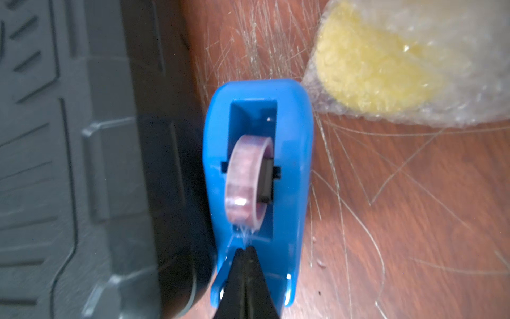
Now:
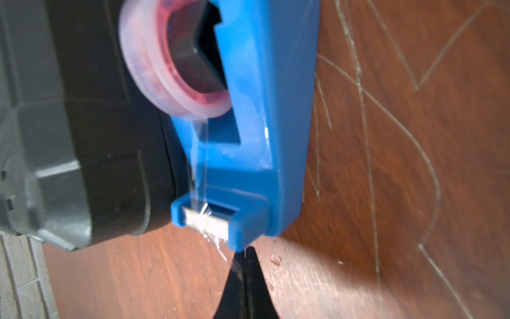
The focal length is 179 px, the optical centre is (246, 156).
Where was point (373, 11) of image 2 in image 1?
[346, 155]
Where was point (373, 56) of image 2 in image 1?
[346, 181]
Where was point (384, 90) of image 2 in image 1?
[352, 202]
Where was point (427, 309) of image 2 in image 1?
out of view
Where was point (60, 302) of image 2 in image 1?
out of view
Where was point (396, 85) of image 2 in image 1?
[359, 201]
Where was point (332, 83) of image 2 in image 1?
[322, 190]
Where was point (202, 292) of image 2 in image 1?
out of view
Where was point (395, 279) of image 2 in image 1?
out of view
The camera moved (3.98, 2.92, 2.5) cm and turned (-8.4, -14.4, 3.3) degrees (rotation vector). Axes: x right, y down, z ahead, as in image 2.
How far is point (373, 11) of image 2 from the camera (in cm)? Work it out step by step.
Match in image 1: (346, 155)
Lens distortion: small, but non-square pixels can throw off triangulation
Depth ≈ 6.4 cm
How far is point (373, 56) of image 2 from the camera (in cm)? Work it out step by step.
Match in image 1: (346, 181)
Lens distortion: small, but non-square pixels can throw off triangulation
Depth ≈ 6.6 cm
